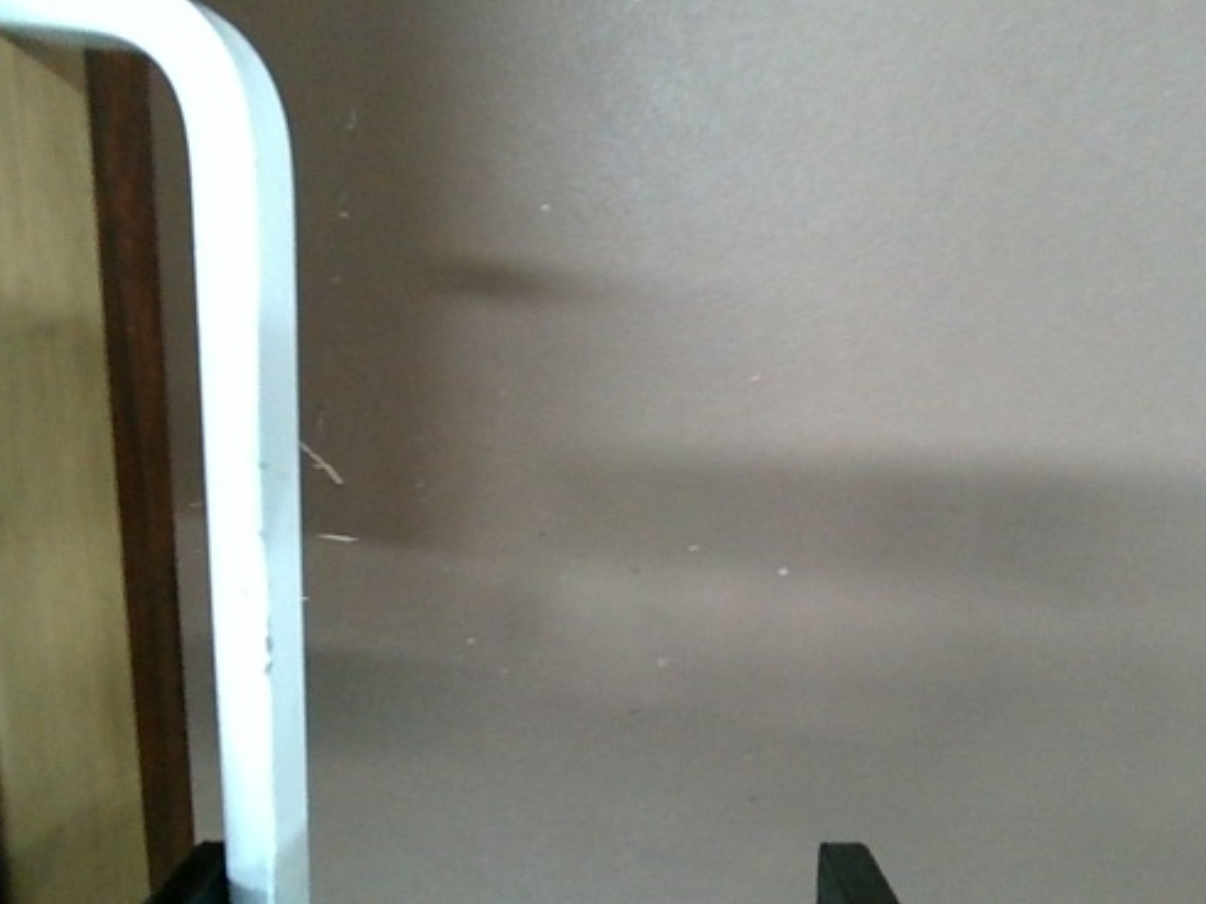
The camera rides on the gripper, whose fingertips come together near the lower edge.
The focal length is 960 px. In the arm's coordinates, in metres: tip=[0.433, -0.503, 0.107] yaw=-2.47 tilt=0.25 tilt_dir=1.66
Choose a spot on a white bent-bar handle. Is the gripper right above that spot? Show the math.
White bent-bar handle: pixel (79, 1)
Where the gripper would land: (622, 611)
Offset right in the picture ≈ -0.047 m
Offset up in the picture ≈ 0.135 m
Picture right, in the arm's axes = (cos(yaw), sin(yaw)) = (cos(-2.47), sin(-2.47)) = (-0.783, -0.622)
Picture up, in the arm's axes = (-sin(yaw), cos(yaw)) = (0.622, -0.783)
Move = offset right × picture right + offset up × picture up = -0.047 × (-0.783, -0.622) + 0.135 × (0.622, -0.783) = (0.121, -0.076) m
Goal = tip + move = (0.433, -0.503) + (0.121, -0.076) = (0.554, -0.579) m
Distance to move = √(0.121² + (-0.076)²) = 0.143 m
Lined up (within 0.02 m)? 0.143 ≥ 0.02, so no
